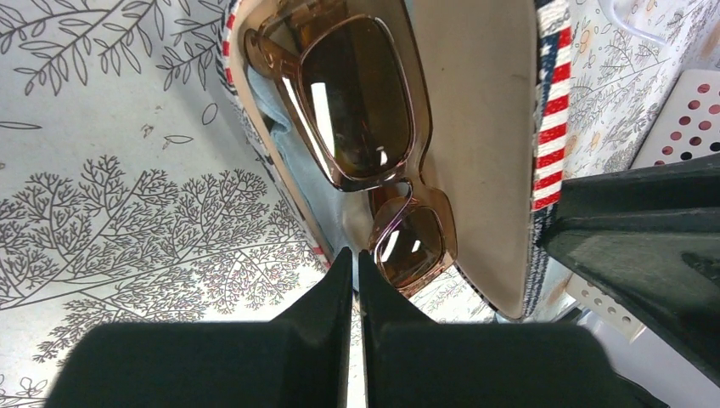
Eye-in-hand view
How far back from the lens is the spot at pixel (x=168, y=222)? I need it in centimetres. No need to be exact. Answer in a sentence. The spot at pixel (x=168, y=222) lies at roughly 12 cm from the camera.
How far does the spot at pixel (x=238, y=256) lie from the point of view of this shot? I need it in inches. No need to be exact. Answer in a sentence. The range from the camera to the spot at pixel (x=238, y=256) is 6 in.
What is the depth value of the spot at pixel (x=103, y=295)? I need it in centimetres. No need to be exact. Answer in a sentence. The spot at pixel (x=103, y=295) lies at roughly 12 cm from the camera.
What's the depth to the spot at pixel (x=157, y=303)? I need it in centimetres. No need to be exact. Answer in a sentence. Looking through the camera, the spot at pixel (x=157, y=303) is about 13 cm away.
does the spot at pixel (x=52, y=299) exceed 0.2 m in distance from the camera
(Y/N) N
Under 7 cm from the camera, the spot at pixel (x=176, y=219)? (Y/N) N
